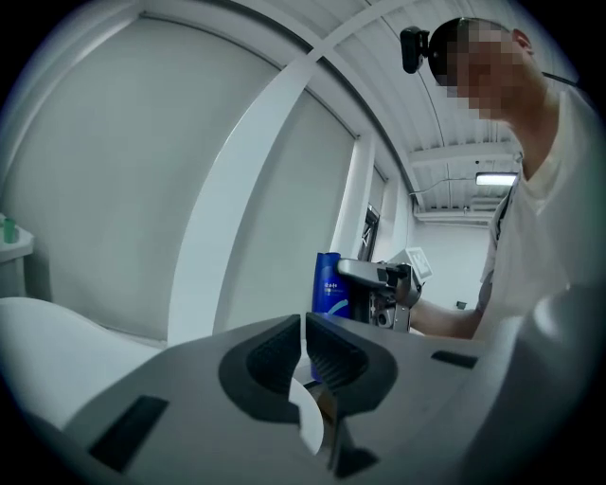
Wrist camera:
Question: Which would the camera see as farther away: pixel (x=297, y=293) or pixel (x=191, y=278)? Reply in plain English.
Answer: Pixel (x=297, y=293) is more distant.

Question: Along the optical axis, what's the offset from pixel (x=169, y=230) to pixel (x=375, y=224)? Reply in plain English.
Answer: 1289 millimeters.

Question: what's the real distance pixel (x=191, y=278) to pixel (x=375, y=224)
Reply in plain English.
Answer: It's about 1982 millimeters.

